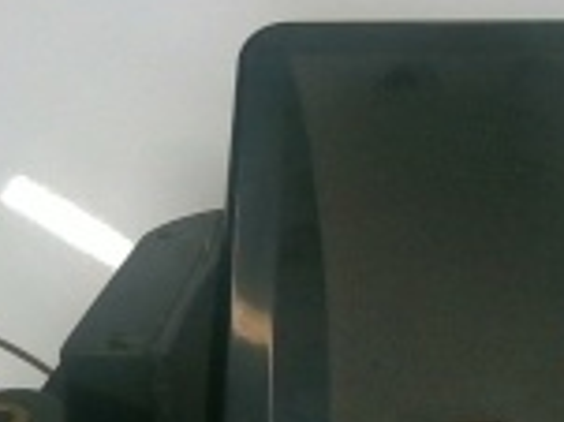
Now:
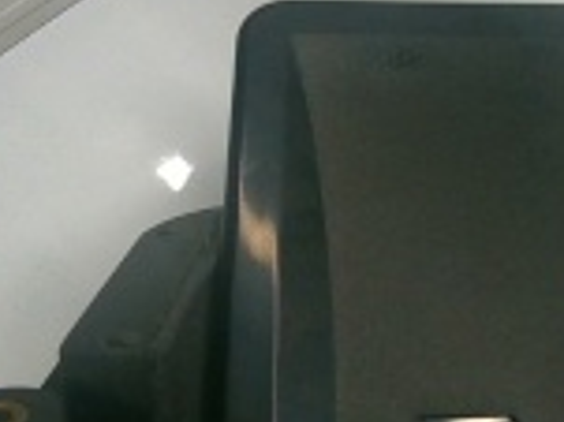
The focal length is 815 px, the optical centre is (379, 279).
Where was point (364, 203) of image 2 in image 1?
moved
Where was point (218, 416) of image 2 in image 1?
on the gripper
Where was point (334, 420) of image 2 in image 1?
moved
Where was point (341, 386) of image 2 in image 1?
moved
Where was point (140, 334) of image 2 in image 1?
on the gripper
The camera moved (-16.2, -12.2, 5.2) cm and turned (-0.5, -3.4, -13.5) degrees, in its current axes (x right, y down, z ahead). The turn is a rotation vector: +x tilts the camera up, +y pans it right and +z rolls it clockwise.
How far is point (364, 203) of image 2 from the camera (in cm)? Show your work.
Match in image 1: it moved, so can't triangulate
Depth by eye ≈ 8.8 cm
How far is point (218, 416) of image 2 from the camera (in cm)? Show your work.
Match in image 1: it moves with the camera, so can't triangulate
Depth by eye ≈ 8.1 cm
